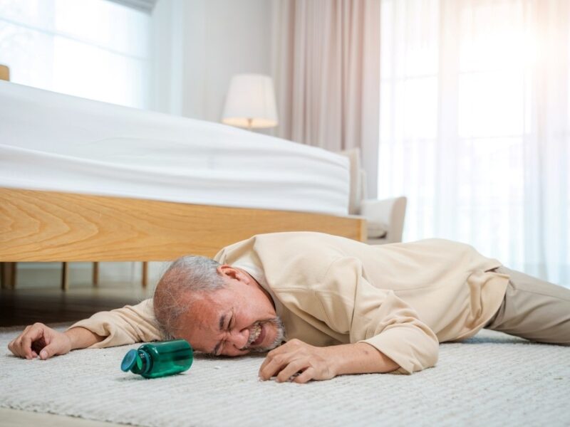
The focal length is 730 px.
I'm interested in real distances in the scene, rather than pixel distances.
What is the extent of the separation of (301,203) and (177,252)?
1.91 feet

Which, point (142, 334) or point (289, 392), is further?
point (142, 334)

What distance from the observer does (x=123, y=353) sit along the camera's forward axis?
1436 millimetres

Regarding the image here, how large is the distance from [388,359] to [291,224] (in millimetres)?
1280

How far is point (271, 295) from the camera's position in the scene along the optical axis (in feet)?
4.57

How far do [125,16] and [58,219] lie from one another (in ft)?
9.70

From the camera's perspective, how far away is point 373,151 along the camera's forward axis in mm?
4914

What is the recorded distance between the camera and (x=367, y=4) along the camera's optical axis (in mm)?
4973

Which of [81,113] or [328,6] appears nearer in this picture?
[81,113]

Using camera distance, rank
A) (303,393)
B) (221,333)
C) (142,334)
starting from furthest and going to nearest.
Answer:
(142,334), (221,333), (303,393)

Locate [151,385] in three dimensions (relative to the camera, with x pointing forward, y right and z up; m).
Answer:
(1.09, -0.20, -0.26)

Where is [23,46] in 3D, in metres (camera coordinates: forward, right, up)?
(3.78, -1.36, 0.87)

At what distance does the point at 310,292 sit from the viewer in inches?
51.5

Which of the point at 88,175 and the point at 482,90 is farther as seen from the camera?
the point at 482,90

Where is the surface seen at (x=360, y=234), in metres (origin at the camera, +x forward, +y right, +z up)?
(2.79, 0.29, -0.08)

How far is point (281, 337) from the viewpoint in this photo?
1381 mm

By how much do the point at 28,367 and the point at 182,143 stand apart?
102 centimetres

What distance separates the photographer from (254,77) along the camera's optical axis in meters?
4.62

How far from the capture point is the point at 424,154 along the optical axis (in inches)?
188

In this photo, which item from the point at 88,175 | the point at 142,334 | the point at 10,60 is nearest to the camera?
the point at 142,334

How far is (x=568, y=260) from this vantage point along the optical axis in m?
4.33

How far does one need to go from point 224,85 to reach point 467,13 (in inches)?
66.9

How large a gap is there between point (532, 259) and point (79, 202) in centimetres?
330
